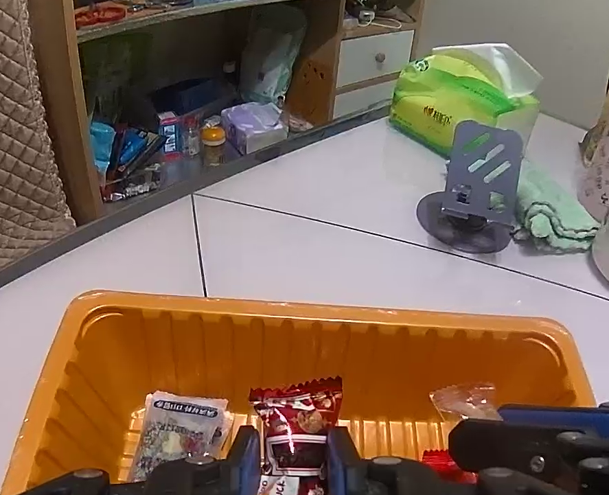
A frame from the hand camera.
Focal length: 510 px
Could you estimate how far the spot at (166,233) is from the camera? I need it in mm.
400
Estimate the true distance between the spot at (211,20) and the spot at (122,147). I need it in mm.
527
Depth reading at the spot at (401,374)? I need it in mm.
266
Estimate depth: the spot at (122,147). I need it in mm.
907
How far is the spot at (153,226) to the spot at (493,339)? I need it in mm.
277
